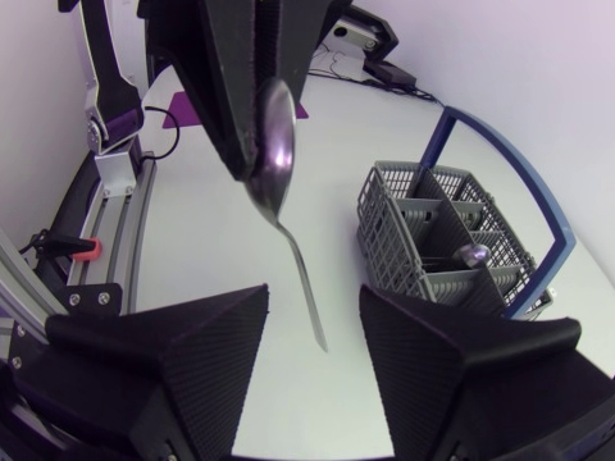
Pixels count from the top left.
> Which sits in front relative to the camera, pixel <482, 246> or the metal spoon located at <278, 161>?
The metal spoon located at <278, 161> sits closer.
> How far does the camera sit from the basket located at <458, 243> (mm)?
Roughly 281 mm.
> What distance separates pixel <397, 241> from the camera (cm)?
I'd estimate 28.3 cm.
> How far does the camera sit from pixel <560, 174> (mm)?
It's about 521 mm away.
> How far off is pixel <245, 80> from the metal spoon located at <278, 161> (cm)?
2.3 cm
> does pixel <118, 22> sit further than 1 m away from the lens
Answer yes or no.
Yes
